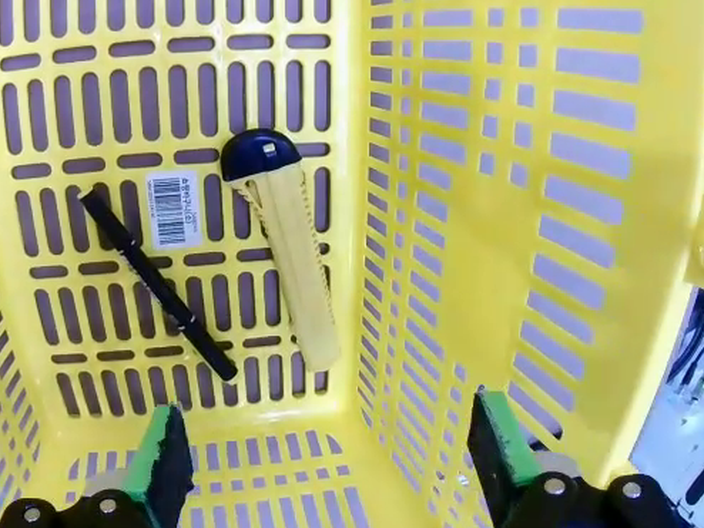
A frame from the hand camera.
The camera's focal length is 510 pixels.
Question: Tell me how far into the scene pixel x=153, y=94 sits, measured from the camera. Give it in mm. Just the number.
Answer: 219

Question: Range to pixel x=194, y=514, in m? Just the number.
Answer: 0.245

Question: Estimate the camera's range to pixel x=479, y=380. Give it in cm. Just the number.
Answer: 19.0

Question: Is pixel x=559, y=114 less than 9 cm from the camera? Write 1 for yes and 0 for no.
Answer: 0

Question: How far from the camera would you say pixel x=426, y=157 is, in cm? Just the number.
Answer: 20.3

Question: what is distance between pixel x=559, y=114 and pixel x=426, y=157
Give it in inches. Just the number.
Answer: 2.9

